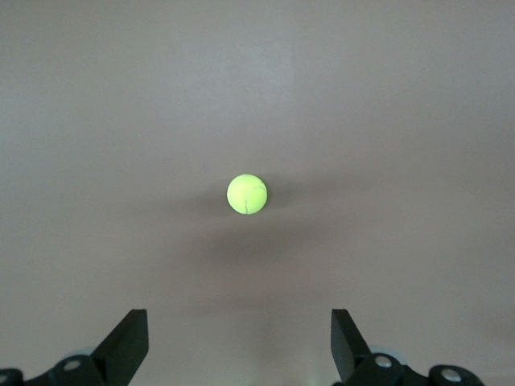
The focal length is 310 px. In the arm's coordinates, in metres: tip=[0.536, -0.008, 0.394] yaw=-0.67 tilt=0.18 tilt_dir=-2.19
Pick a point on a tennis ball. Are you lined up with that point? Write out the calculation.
Tennis ball: pixel (247, 189)
Where the gripper would land: (251, 177)
Offset right in the picture ≈ -0.007 m
Offset up in the picture ≈ -0.016 m
Picture right, in the arm's axes = (cos(yaw), sin(yaw)) = (cos(-0.67), sin(-0.67)) = (0.784, -0.621)
Picture up, in the arm's axes = (-sin(yaw), cos(yaw)) = (0.621, 0.784)
Move = offset right × picture right + offset up × picture up = -0.007 × (0.784, -0.621) + (-0.016) × (0.621, 0.784) = (-0.015, -0.008) m
New position = tip + move = (0.536, -0.008) + (-0.015, -0.008) = (0.521, -0.016) m
Length of the move = √((-0.015)² + (-0.008)²) = 0.017 m
Lined up (within 0.02 m)? 0.017 < 0.02, so yes
